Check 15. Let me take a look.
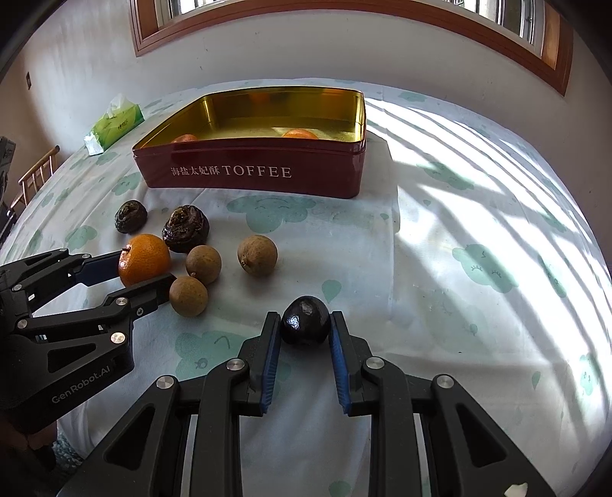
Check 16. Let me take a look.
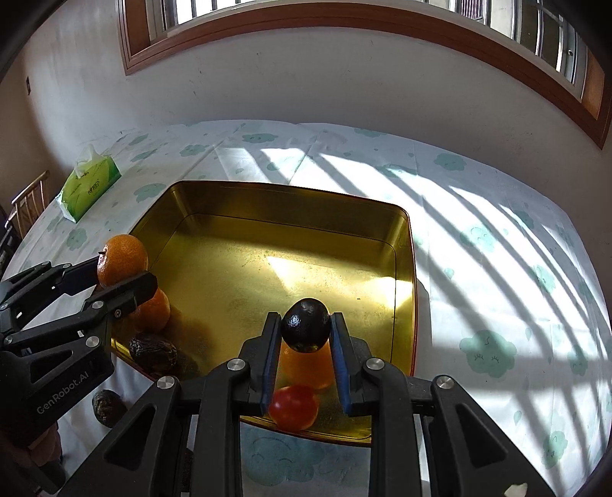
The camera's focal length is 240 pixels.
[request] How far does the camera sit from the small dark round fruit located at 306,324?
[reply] 106mm.
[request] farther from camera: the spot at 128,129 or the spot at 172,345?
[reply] The spot at 128,129.
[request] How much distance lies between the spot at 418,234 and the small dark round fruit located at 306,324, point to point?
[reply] 183mm.
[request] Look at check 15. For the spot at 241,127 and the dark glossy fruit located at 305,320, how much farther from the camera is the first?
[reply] 176mm.
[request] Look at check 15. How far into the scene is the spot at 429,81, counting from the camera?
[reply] 448mm.
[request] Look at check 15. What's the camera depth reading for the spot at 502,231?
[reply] 166mm.
